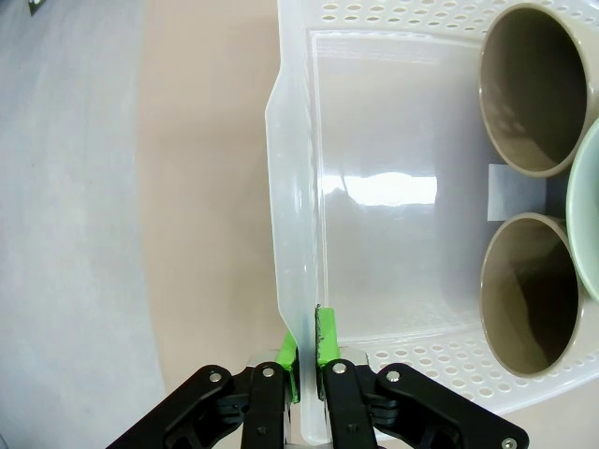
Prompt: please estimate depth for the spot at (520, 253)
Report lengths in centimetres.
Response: About 17.9 centimetres.

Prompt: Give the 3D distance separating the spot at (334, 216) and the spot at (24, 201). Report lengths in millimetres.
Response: About 1627 millimetres.

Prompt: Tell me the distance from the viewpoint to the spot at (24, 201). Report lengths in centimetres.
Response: About 119.9 centimetres.

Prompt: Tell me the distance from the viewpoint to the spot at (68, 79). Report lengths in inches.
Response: About 42.2 inches.

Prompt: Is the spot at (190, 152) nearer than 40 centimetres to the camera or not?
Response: Yes.

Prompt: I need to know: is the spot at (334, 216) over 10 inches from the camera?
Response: No.

